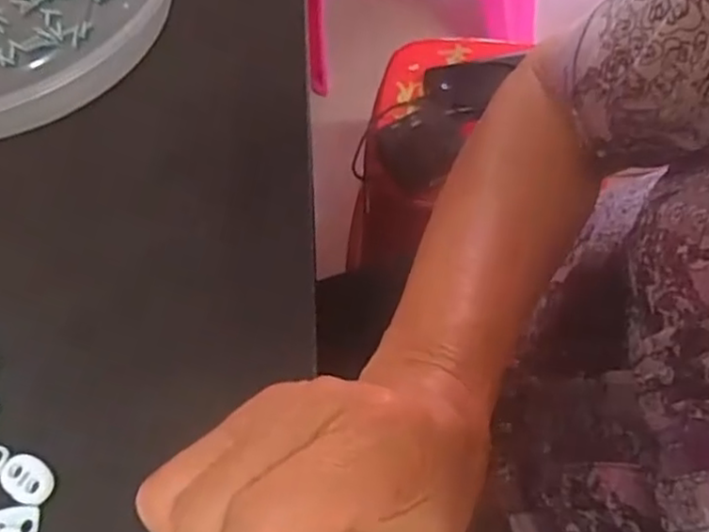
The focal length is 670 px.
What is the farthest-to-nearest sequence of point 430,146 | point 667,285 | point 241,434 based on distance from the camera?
point 430,146
point 667,285
point 241,434

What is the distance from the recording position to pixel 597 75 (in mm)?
282

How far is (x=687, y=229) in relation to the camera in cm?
25.2

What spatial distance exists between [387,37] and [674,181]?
1.278 meters

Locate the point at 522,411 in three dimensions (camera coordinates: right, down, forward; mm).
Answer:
(93, 80, 371)

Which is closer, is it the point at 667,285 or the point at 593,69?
the point at 667,285

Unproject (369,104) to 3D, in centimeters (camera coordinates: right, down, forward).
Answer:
(3.2, -33.0, 134.9)

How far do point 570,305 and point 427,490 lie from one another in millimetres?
204

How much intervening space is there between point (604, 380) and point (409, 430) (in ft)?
0.557

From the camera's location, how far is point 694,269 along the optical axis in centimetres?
24.4

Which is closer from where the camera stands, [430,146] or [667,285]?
[667,285]

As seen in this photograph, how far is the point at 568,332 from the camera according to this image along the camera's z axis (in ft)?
1.179

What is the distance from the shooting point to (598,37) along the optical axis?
0.285 metres

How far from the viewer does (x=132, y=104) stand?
374 mm

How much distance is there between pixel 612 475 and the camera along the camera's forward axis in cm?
30.4

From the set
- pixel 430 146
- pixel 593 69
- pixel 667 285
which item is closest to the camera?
pixel 667 285

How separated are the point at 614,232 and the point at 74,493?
0.990ft

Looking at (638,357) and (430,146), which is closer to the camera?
(638,357)

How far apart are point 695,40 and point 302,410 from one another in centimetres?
19.0

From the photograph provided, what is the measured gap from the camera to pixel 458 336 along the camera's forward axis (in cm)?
25.5

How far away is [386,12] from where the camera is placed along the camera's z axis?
151.2 centimetres

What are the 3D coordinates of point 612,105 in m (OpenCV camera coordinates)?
(0.109, -0.067, 0.274)

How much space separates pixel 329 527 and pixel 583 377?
0.648 ft
